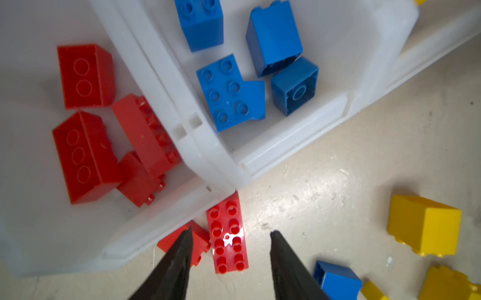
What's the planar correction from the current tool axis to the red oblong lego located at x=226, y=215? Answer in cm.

left by 0.5; down by 3.5

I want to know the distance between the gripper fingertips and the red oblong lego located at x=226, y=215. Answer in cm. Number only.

6.1

